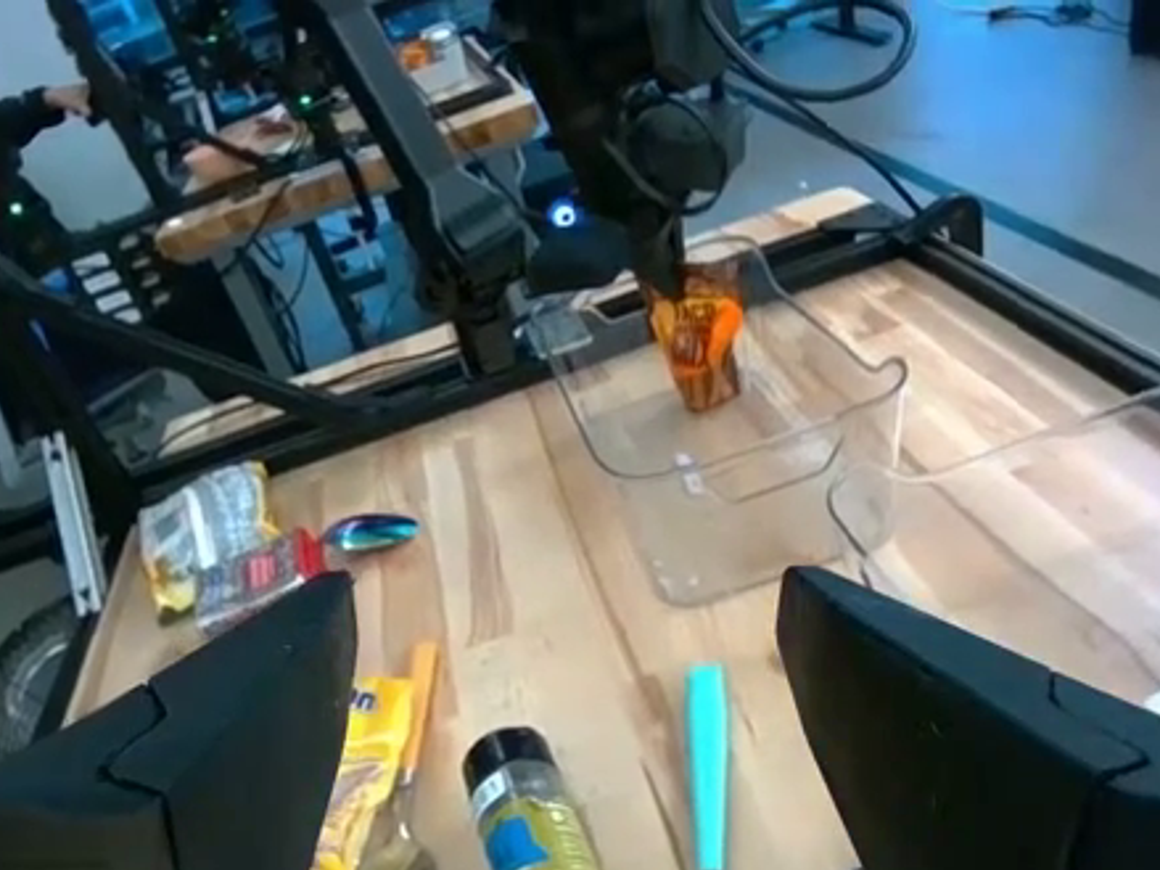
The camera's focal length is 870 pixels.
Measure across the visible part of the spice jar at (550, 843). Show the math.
Actual size ≈ 4.3 cm
Endpoints: (491, 863), (586, 831)
Apparent size = sqrt((586 - 491)^2 + (863 - 831)^2) = 100 px
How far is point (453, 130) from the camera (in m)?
1.60
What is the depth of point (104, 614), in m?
0.67
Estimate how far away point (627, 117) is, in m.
0.50
